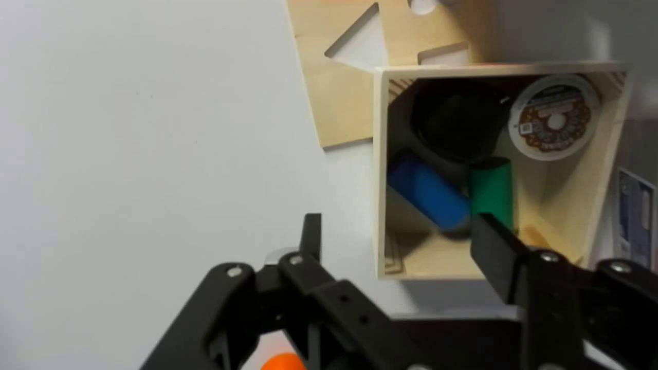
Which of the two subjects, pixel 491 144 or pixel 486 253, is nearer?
pixel 486 253

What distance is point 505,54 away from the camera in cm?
25.4

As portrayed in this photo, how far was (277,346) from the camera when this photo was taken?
13.37 inches

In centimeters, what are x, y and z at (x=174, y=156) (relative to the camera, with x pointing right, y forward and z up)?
(-12.1, 29.0, 2.3)

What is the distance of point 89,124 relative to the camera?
0.287 metres

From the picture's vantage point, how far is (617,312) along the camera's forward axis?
0.112 meters

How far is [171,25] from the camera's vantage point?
0.857ft

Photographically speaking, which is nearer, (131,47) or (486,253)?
(486,253)

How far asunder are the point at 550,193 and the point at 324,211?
0.549 feet

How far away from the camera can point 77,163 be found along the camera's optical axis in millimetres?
297

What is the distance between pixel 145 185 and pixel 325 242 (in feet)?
0.493

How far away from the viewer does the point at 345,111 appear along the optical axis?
0.270 metres

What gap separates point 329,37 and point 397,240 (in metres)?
0.156

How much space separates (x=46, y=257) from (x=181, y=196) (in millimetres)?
140

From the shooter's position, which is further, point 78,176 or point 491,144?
point 78,176

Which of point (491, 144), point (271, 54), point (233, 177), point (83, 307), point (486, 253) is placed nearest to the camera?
point (486, 253)

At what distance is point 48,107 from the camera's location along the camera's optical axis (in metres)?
0.284

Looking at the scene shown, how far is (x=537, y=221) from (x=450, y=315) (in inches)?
4.17

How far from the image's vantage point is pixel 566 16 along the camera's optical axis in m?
0.246

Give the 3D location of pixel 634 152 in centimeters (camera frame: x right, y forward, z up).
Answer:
(21.5, 26.8, 2.4)

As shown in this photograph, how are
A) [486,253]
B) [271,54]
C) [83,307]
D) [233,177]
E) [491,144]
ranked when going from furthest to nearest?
[83,307]
[233,177]
[271,54]
[491,144]
[486,253]

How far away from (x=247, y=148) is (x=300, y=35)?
0.296 ft

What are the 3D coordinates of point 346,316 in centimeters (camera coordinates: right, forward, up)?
(0.4, 8.8, -3.0)
